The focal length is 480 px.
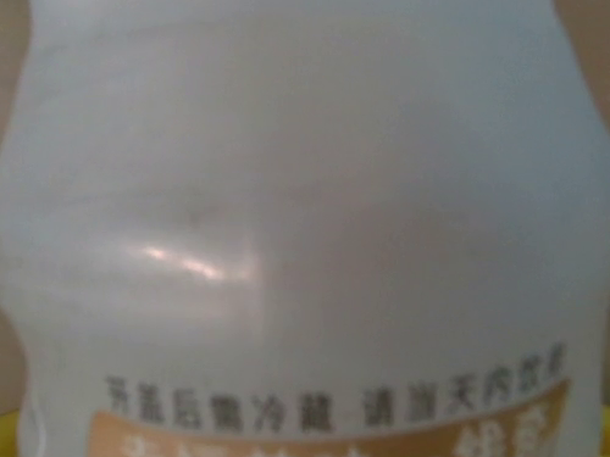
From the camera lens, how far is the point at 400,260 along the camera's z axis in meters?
0.077

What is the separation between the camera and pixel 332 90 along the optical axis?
0.088 m

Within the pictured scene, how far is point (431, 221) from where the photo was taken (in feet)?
0.267

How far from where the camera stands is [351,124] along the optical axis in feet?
0.279

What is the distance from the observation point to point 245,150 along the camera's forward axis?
0.265 ft

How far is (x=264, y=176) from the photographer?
7.9 centimetres

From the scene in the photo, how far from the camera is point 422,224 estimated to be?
8.0cm
